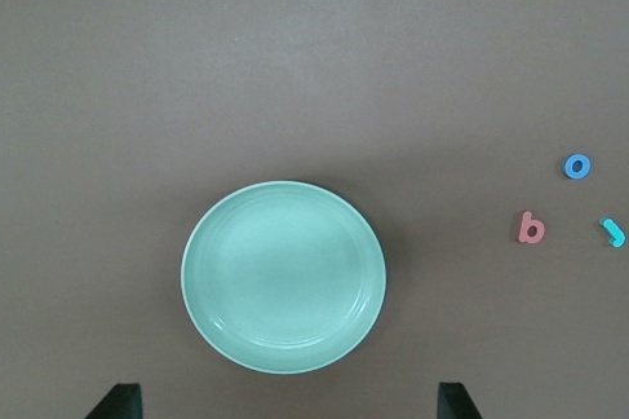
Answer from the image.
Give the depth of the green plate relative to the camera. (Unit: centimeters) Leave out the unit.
50.3
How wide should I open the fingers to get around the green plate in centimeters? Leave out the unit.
19.8
